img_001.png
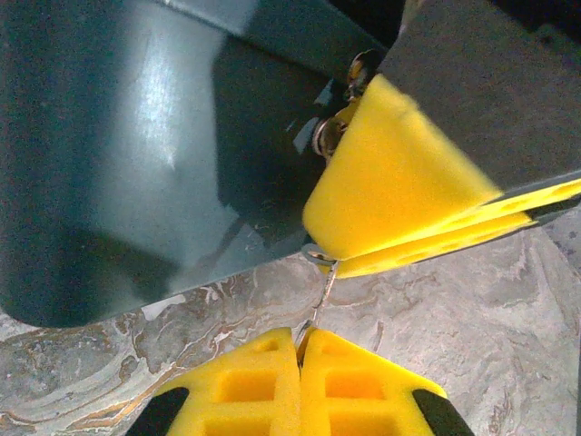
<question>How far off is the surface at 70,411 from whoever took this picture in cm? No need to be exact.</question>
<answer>About 13 centimetres.</answer>
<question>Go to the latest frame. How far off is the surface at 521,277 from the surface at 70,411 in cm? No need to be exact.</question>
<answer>About 47 centimetres.</answer>
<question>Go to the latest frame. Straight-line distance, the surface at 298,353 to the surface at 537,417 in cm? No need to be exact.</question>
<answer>About 34 centimetres.</answer>
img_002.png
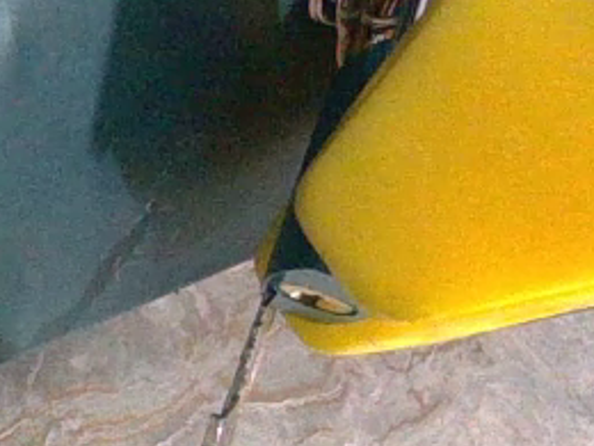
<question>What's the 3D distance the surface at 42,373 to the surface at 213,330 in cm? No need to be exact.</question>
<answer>About 6 centimetres.</answer>
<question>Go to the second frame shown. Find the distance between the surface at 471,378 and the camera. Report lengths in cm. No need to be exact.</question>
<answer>About 33 centimetres.</answer>
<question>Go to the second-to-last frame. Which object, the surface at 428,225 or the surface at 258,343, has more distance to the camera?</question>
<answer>The surface at 258,343.</answer>
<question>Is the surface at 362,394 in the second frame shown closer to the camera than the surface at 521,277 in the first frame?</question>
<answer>Yes.</answer>
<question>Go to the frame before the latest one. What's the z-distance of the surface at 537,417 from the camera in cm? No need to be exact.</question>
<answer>About 30 centimetres.</answer>
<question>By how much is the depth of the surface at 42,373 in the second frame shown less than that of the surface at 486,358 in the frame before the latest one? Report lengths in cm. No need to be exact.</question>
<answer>12 centimetres.</answer>
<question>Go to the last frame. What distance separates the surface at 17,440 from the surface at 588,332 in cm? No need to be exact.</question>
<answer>About 30 centimetres.</answer>
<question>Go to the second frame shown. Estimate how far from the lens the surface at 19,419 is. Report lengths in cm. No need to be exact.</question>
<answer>About 18 centimetres.</answer>
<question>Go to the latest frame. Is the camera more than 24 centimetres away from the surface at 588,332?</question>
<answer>Yes.</answer>
